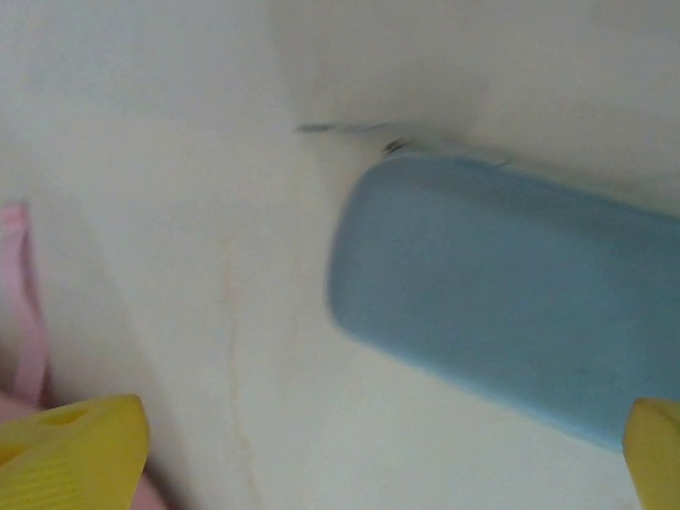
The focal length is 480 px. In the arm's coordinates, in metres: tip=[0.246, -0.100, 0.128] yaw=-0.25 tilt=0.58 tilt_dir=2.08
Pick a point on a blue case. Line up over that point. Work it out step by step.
Blue case: pixel (541, 311)
Going straight down, the gripper lands at: (481, 335)
Gap right in the picture ≈ 0.019 m
Gap up in the picture ≈ 0.009 m
Picture right, in the arm's axes = (cos(yaw), sin(yaw)) = (cos(-0.25), sin(-0.25)) = (0.969, -0.247)
Picture up, in the arm's axes = (-sin(yaw), cos(yaw)) = (0.247, 0.969)
Move = gap right × picture right + gap up × picture up = 0.019 × (0.969, -0.247) + 0.009 × (0.247, 0.969) = (0.021, 0.004) m
Target = tip + move = (0.246, -0.100) + (0.021, 0.004) = (0.267, -0.096) m
Length of the move = √(0.021² + 0.004²) = 0.021 m
Already lined up (within 0.02 m)? 0.021 ≥ 0.02, so no
